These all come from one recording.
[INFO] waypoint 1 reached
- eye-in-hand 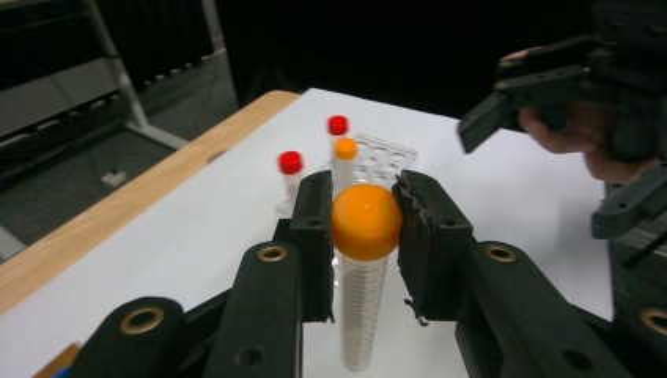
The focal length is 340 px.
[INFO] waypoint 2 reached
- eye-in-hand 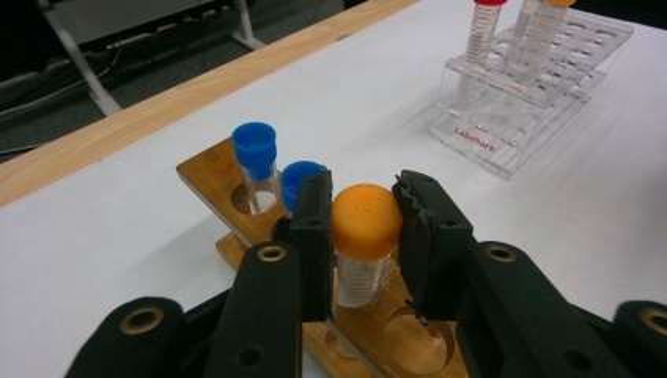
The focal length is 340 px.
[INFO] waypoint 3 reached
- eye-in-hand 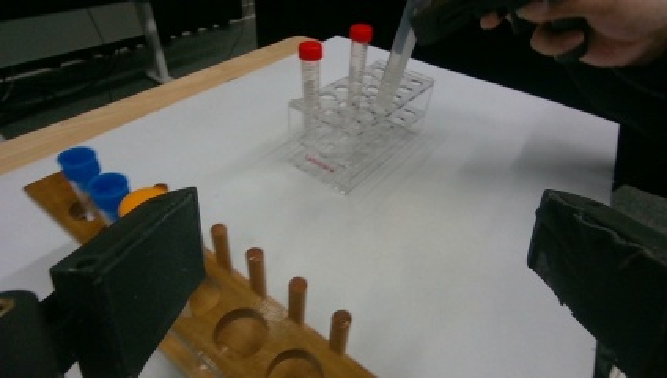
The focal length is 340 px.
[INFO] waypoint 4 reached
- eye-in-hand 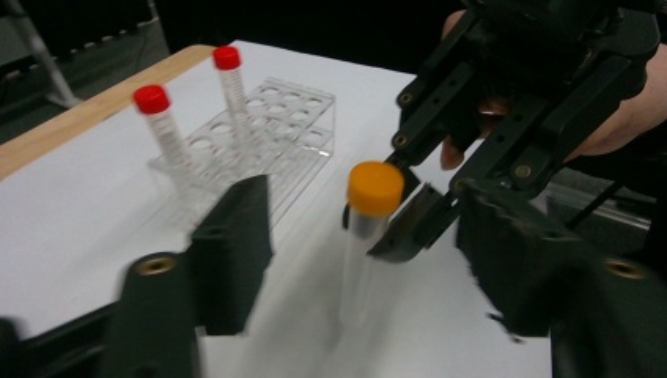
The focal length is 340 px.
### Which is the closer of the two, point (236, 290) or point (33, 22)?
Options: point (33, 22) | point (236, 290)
point (236, 290)

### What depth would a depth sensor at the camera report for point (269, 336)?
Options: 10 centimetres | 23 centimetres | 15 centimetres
23 centimetres

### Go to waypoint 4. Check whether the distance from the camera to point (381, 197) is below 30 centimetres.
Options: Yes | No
Yes

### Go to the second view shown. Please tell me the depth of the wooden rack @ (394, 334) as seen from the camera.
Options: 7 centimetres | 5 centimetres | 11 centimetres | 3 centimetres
11 centimetres

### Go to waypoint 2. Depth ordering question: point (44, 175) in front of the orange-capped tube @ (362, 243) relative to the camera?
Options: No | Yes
No

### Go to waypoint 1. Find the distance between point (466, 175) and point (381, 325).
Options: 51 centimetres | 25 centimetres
25 centimetres

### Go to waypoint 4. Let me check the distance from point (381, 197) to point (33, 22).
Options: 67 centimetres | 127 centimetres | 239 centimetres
239 centimetres

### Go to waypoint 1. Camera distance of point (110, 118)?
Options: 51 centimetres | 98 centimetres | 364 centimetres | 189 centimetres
189 centimetres

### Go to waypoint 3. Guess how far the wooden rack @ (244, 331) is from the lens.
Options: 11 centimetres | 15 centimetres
15 centimetres

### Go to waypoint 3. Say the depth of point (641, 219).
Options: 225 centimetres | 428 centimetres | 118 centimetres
118 centimetres

